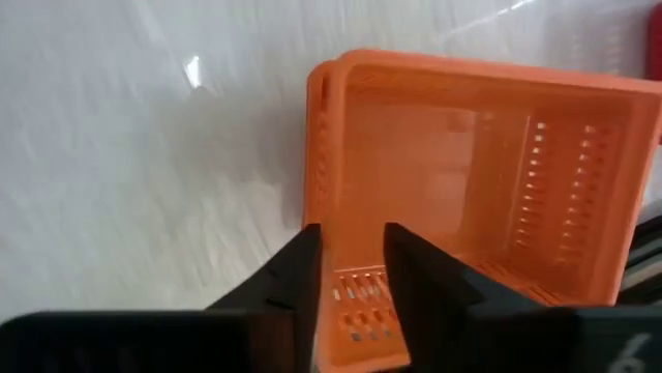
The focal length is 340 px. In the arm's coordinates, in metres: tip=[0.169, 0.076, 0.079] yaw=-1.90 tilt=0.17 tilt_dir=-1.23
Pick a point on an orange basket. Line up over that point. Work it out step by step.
Orange basket: at (471, 197)
Spot straight below the gripper: (325, 178)
Offset right in the image: about 0.087 m
Offset up in the image: about -0.011 m
Image right, in the arm's axes = (cos(yaw), sin(yaw)) = (cos(-1.90), sin(-1.90)) = (-0.323, -0.946)
Image up, in the arm's axes = (-sin(yaw), cos(yaw)) = (0.946, -0.323)
Move = offset right * image right + offset up * image up = 0.087 * (-0.323, -0.946) + (-0.011) * (0.946, -0.323) = (-0.039, -0.079) m
Target = tip + move = (0.169, 0.076) + (-0.039, -0.079) = (0.130, -0.003) m
Distance to move = sqrt((-0.039)^2 + (-0.079)^2) = 0.088 m
Lined up to begin with (within 0.02 m)? 0.088 >= 0.02, so no
